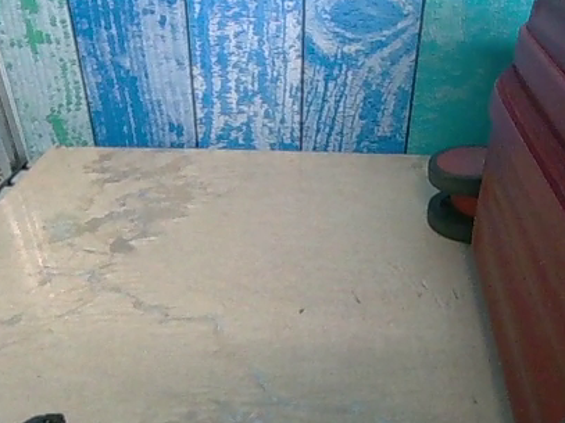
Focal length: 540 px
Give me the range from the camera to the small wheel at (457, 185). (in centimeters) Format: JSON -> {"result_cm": 35.9}
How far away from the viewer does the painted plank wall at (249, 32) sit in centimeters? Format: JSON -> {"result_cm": 45.8}
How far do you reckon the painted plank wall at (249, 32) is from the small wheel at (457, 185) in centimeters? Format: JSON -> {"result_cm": 21.7}
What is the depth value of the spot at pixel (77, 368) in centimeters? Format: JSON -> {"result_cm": 27.0}
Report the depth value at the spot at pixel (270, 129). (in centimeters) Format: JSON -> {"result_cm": 49.7}
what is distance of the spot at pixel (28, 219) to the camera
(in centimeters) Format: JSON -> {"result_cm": 39.0}
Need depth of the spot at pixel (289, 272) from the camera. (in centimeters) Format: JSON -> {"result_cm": 33.4}
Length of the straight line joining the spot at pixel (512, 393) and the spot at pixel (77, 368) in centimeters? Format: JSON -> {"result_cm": 21.1}
